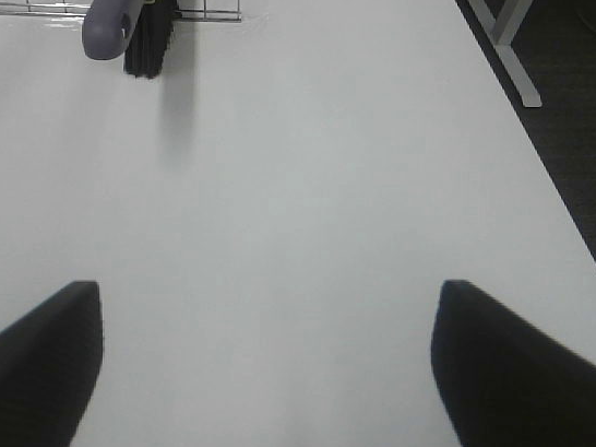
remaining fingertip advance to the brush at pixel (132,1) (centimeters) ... 29.9
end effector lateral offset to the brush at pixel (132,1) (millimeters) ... left by 88
